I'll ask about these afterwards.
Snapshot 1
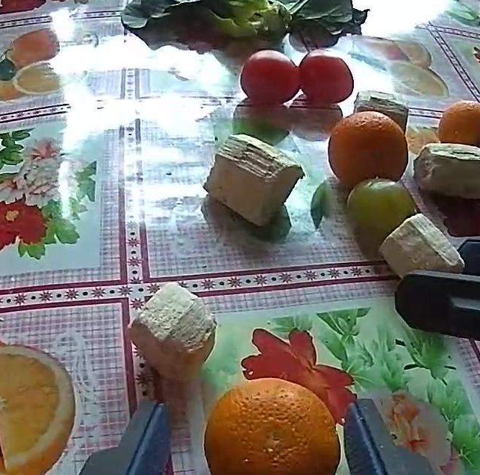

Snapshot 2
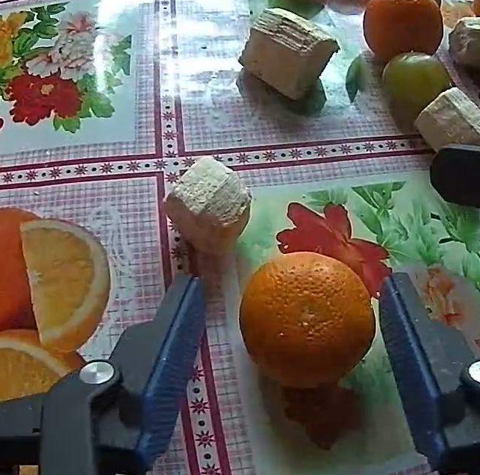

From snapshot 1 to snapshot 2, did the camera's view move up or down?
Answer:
down
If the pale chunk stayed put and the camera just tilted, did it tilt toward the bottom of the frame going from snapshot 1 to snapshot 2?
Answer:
yes
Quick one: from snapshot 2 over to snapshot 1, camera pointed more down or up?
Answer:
up
